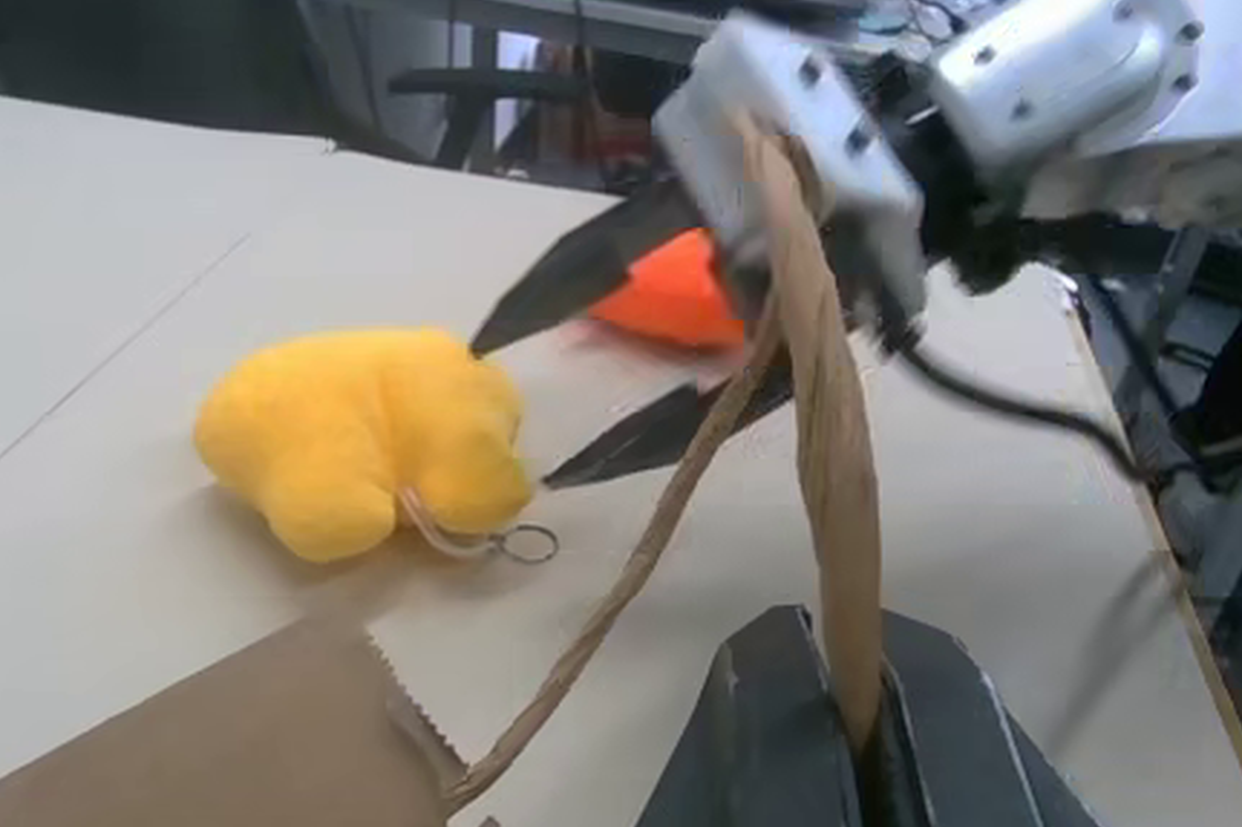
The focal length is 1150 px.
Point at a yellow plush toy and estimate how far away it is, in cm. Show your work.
Location: (324, 427)
Endpoints: (211, 468), (520, 413)
Size in pixels = sqrt((520 - 211)**2 + (468 - 413)**2) = 314 px
True size ~ 10.1 cm
Distance from the camera = focal length * true size / size in pixels = 1150 * 10.1 / 314 = 37.0 cm
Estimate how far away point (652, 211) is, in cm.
31.0
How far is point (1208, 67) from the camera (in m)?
0.282
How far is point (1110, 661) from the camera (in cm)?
38.1
